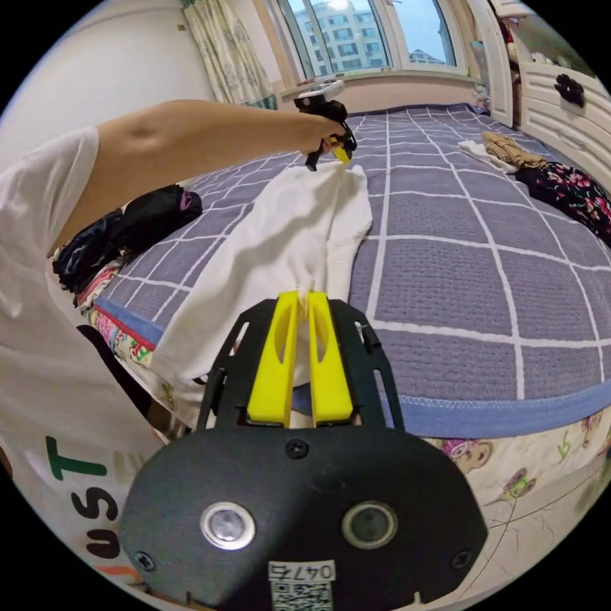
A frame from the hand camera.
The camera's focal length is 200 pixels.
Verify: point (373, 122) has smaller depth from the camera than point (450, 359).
no
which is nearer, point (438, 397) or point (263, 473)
point (263, 473)
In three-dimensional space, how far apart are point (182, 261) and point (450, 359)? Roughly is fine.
approximately 23 in
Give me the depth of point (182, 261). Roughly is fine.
approximately 18 in
